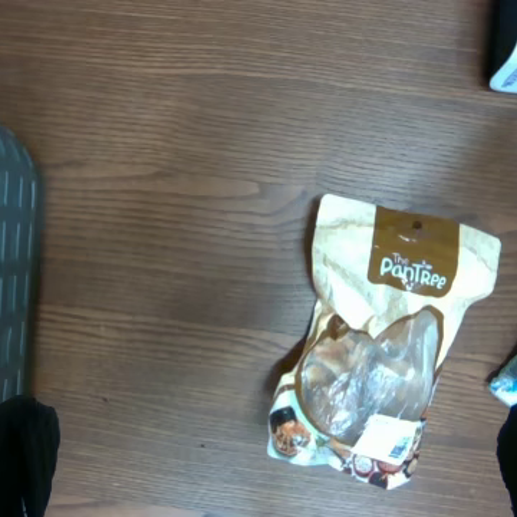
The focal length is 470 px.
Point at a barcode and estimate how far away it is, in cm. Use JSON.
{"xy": [399, 450], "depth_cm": 37.3}
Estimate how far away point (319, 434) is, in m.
0.362
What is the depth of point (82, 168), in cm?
39.0
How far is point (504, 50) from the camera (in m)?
0.356
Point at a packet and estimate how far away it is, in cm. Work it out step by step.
Location: (402, 264)
Edge pixels: (352, 474), (414, 214)
Size in the image = √((414 − 352)² + (474 − 214)²) = 267 px
Real size ≈ 21.2 cm
Distance = focal length × real size ÷ size in the image = 470 × 21.2 ÷ 267 = 37.3 cm
